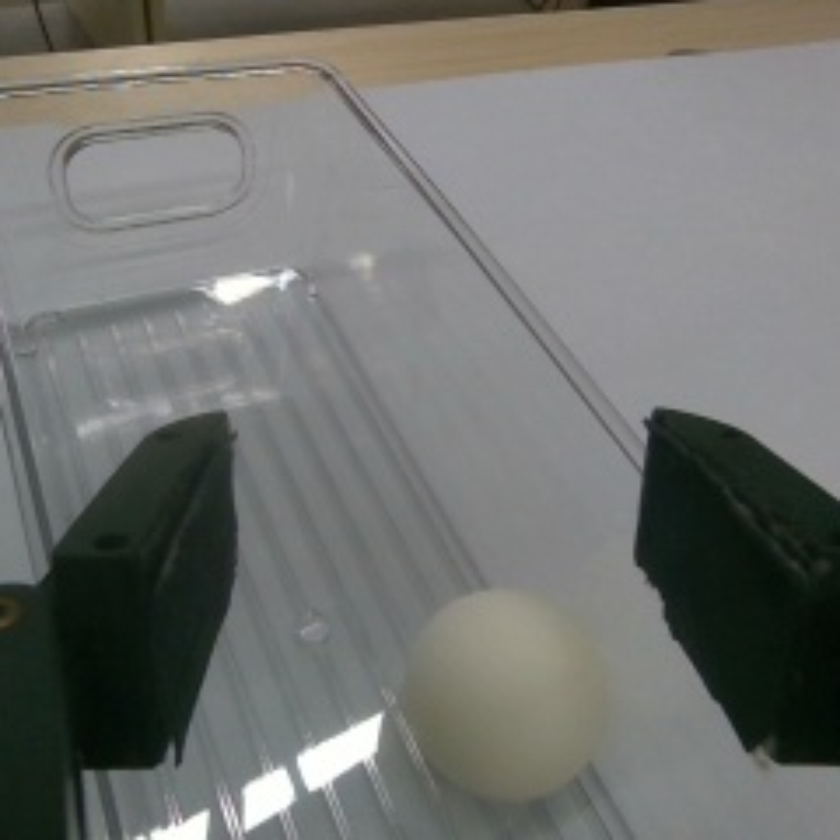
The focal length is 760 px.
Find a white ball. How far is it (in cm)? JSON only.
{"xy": [505, 670], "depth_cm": 14.1}
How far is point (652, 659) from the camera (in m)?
0.189
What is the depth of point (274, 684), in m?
0.174
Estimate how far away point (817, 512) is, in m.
0.076
